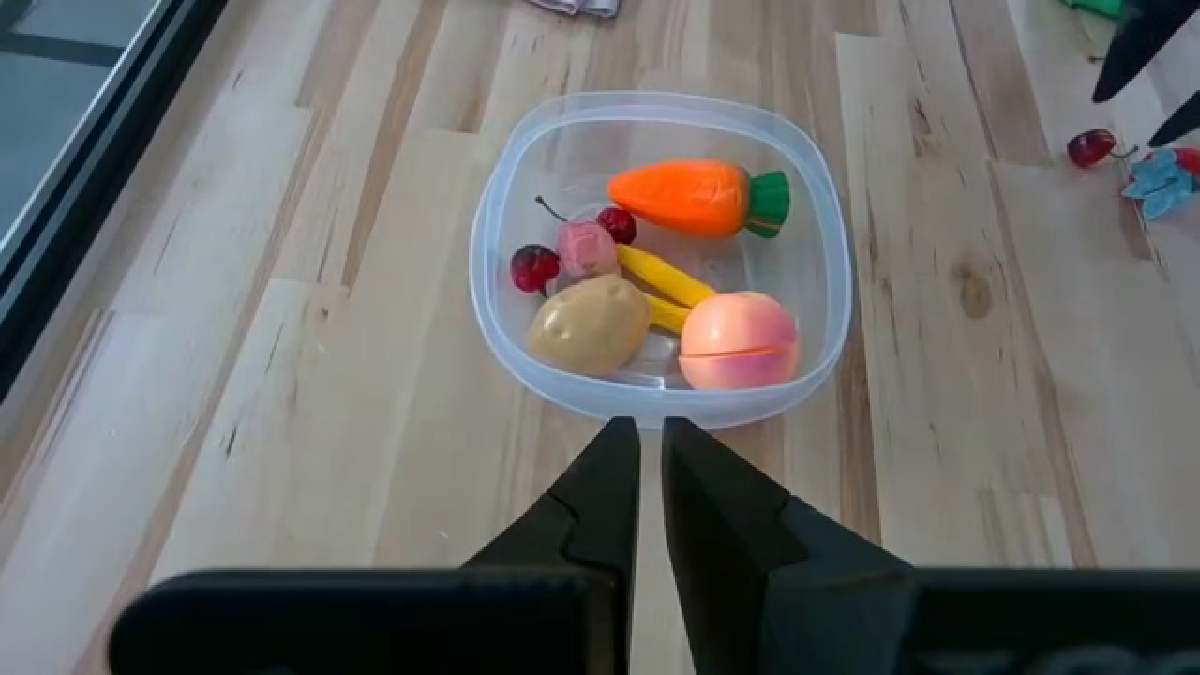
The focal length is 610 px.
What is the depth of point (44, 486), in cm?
26.3
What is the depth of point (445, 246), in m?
0.329
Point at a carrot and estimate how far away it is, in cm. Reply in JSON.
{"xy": [698, 195], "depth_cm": 30.3}
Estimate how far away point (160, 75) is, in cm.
35.5
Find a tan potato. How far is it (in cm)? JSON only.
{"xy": [589, 327], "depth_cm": 27.2}
